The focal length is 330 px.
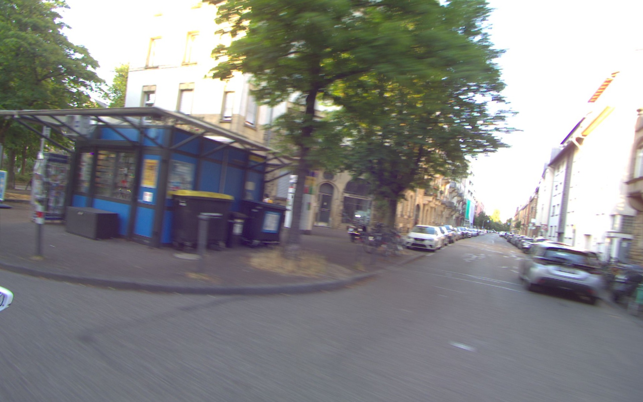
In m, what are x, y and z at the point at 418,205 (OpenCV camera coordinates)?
(10.70, -0.45, 37.23)

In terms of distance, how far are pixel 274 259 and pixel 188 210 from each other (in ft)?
6.94

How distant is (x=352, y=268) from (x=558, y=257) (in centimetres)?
776

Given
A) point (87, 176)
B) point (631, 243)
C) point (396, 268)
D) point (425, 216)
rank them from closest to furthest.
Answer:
1. point (87, 176)
2. point (396, 268)
3. point (631, 243)
4. point (425, 216)

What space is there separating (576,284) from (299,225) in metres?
7.83

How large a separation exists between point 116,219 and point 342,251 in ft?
24.6

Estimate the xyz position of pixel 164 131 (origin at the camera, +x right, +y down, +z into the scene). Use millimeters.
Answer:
(-3530, -1674, 7353)

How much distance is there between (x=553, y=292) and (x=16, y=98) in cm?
1987

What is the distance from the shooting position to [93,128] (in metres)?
8.37

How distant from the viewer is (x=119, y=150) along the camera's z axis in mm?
7986

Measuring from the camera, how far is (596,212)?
27994 mm

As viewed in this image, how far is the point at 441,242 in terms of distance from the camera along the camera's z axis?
69.4 ft

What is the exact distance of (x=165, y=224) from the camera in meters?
7.48

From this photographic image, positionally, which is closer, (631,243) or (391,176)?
(391,176)

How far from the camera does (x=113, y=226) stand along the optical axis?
7700mm

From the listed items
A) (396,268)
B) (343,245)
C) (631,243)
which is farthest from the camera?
(631,243)

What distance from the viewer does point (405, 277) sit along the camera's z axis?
958 cm

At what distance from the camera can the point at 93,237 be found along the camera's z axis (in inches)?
291

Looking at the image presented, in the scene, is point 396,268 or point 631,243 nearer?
point 396,268

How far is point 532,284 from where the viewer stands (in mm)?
9708

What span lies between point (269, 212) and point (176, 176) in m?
2.74

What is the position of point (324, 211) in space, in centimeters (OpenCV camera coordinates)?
(8, 8, 2384)

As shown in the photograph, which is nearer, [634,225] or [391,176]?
[391,176]
